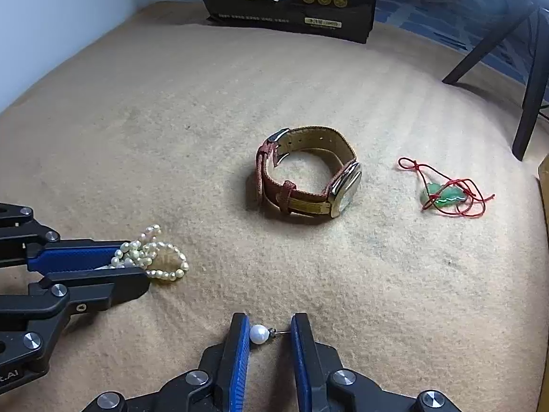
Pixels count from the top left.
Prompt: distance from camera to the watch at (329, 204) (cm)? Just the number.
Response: 14.1

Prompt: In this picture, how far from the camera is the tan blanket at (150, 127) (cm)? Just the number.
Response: 20.4

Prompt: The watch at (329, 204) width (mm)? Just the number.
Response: 55

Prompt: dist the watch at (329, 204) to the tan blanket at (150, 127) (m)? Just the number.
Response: 0.157

